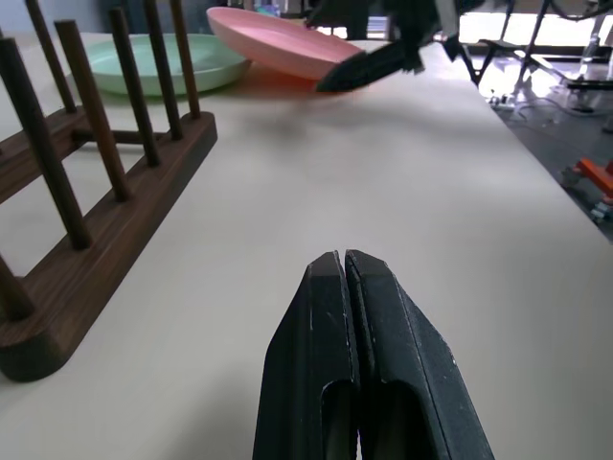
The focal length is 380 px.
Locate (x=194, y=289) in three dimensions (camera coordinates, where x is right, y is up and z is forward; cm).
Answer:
(-4.9, -2.6, 16.6)

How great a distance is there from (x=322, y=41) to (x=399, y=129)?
247 millimetres

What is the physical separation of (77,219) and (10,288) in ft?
0.125

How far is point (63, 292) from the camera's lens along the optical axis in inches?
5.64

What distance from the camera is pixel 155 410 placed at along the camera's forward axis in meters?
0.121

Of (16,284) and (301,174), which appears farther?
(301,174)

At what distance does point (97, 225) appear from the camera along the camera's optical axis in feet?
0.581

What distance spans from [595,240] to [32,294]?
26.7 cm

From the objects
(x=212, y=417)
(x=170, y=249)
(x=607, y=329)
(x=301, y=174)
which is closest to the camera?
(x=212, y=417)

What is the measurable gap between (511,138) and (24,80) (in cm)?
31.9

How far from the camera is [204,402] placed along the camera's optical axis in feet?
0.405

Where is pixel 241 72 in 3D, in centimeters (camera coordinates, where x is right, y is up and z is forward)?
(-7.0, 17.4, 40.7)

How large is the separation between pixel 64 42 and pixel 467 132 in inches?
11.13

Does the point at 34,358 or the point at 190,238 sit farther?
the point at 190,238

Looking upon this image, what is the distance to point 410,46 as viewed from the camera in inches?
11.62

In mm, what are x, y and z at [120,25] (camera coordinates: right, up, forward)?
(-91, 101, 182)

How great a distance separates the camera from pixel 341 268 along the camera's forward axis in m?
0.086

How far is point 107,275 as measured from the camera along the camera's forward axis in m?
0.161

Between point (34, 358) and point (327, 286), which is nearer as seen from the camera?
point (327, 286)

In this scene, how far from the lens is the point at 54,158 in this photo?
14.3cm

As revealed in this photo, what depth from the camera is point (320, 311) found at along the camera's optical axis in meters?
0.070

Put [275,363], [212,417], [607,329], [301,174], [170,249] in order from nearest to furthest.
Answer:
[275,363] → [212,417] → [607,329] → [170,249] → [301,174]

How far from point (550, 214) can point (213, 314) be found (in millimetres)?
198
